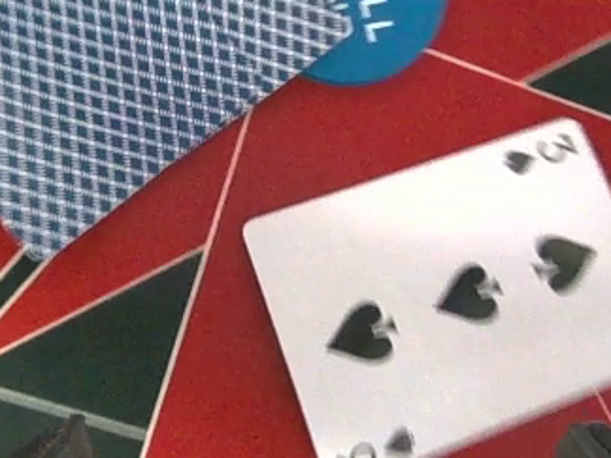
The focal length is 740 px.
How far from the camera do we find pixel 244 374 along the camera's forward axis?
15.8 cm

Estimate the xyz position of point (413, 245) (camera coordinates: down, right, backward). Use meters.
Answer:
(0.004, 0.024, -0.166)

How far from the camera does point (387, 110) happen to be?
170mm

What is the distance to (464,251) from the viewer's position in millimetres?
167

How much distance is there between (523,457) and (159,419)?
0.081 m

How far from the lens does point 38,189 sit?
0.151 m

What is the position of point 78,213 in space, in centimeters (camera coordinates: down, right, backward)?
(-0.3, -4.7, -15.2)

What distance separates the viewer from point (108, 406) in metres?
0.153

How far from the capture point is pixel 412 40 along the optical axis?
0.169m

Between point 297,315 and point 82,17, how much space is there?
3.12 inches

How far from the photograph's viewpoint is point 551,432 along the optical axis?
16.8 cm

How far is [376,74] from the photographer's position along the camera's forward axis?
6.58 inches

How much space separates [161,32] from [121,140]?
0.025m

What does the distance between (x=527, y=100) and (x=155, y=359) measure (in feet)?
0.343

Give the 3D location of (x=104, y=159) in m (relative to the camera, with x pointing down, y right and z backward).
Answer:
(-0.015, -0.042, -0.156)

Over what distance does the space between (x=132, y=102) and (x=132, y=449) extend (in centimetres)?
7.3

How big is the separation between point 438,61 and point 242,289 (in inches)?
2.78

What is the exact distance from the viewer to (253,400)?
158mm
